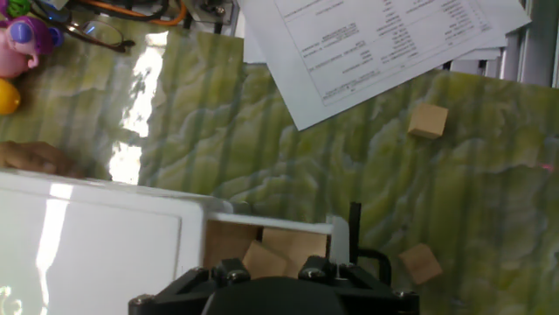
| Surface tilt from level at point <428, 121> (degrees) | 5 |
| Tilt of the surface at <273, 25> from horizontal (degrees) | 0 |
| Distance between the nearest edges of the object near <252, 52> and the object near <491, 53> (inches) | 9 |
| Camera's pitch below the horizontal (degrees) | 82 |
